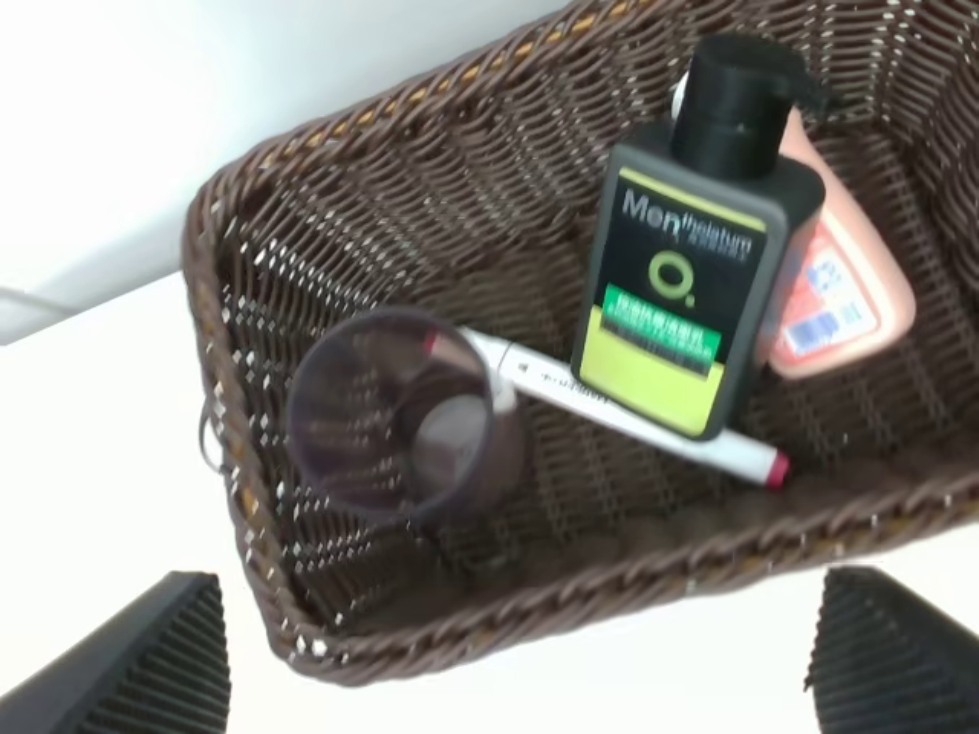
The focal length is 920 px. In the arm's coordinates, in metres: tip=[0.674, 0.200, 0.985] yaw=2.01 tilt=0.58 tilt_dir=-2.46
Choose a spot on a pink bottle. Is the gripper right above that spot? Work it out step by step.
Pink bottle: pixel (851, 302)
Going straight down, the gripper lands at: (593, 549)
Offset right in the image ≈ 0.088 m
Offset up in the image ≈ 0.082 m
Image right, in the arm's axes = (cos(yaw), sin(yaw)) = (cos(2.01), sin(2.01)) = (-0.425, 0.905)
Image up, in the arm's axes = (-sin(yaw), cos(yaw)) = (-0.905, -0.425)
Move = offset right * image right + offset up * image up = 0.088 * (-0.425, 0.905) + 0.082 * (-0.905, -0.425) = (-0.112, 0.045) m
New position = tip + move = (0.674, 0.200) + (-0.112, 0.045) = (0.562, 0.245) m
Distance to move = sqrt((-0.112)^2 + 0.045^2) = 0.121 m
Lined up (within 0.02 m)? 0.121 >= 0.02, so no
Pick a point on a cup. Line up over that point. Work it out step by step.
Cup: pixel (406, 431)
Going straight down, the gripper lands at: (593, 549)
Offset right in the image ≈ -0.083 m
Offset up in the image ≈ 0.048 m
Image right, in the arm's axes = (cos(yaw), sin(yaw)) = (cos(2.01), sin(2.01)) = (-0.425, 0.905)
Image up, in the arm's axes = (-sin(yaw), cos(yaw)) = (-0.905, -0.425)
Move = offset right * image right + offset up * image up = -0.083 * (-0.425, 0.905) + 0.048 * (-0.905, -0.425) = (-0.008, -0.096) m
New position = tip + move = (0.674, 0.200) + (-0.008, -0.096) = (0.666, 0.104) m
Distance to move = sqrt((-0.008)^2 + (-0.096)^2) = 0.096 m
Lined up before the move (within 0.02 m)? 0.096 >= 0.02, so no
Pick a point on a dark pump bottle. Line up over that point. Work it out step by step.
Dark pump bottle: pixel (709, 214)
Going straight down, the gripper lands at: (593, 549)
Offset right in the image ≈ 0.040 m
Offset up in the image ≈ 0.103 m
Image right, in the arm's axes = (cos(yaw), sin(yaw)) = (cos(2.01), sin(2.01)) = (-0.425, 0.905)
Image up, in the arm's axes = (-sin(yaw), cos(yaw)) = (-0.905, -0.425)
Move = offset right * image right + offset up * image up = 0.040 * (-0.425, 0.905) + 0.103 * (-0.905, -0.425) = (-0.110, -0.008) m
New position = tip + move = (0.674, 0.200) + (-0.110, -0.008) = (0.564, 0.192) m
Distance to move = sqrt((-0.110)^2 + (-0.008)^2) = 0.110 m
Lined up before the move (within 0.02 m)? 0.110 >= 0.02, so no
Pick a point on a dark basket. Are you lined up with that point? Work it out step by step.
Dark basket: pixel (444, 198)
Going straight down, the gripper lands at: (593, 549)
Offset right in the image ≈ -0.059 m
Offset up in the image ≈ 0.138 m
Image right, in the arm's axes = (cos(yaw), sin(yaw)) = (cos(2.01), sin(2.01)) = (-0.425, 0.905)
Image up, in the arm's axes = (-sin(yaw), cos(yaw)) = (-0.905, -0.425)
Move = offset right * image right + offset up * image up = -0.059 * (-0.425, 0.905) + 0.138 * (-0.905, -0.425) = (-0.100, -0.112) m
New position = tip + move = (0.674, 0.200) + (-0.100, -0.112) = (0.574, 0.088) m
Distance to move = sqrt((-0.100)^2 + (-0.112)^2) = 0.150 m
Lined up (within 0.02 m)? 0.150 >= 0.02, so no
